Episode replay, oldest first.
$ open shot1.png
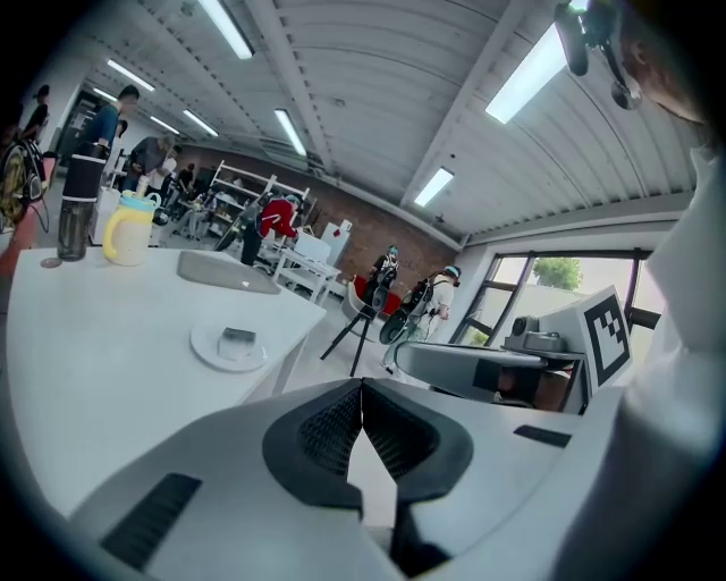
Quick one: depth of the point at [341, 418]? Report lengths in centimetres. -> 8
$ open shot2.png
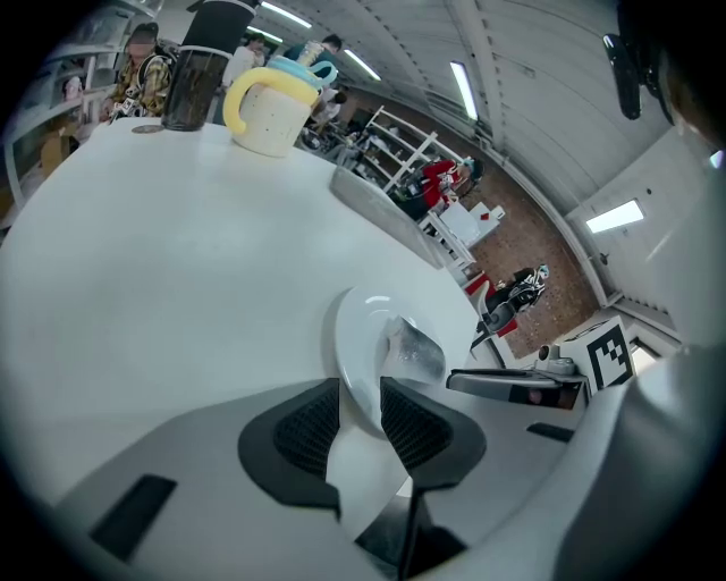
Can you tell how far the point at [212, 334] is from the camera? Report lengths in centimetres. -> 7
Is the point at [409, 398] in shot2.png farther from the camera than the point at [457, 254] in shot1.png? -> no
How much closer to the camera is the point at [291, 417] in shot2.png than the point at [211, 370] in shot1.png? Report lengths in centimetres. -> 14
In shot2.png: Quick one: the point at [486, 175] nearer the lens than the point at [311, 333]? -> no
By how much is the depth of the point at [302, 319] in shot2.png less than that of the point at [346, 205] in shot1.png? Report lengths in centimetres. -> 365
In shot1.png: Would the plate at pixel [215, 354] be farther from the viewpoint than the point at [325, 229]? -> no
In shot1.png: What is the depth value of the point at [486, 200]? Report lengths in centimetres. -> 225
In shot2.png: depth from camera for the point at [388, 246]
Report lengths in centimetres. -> 30
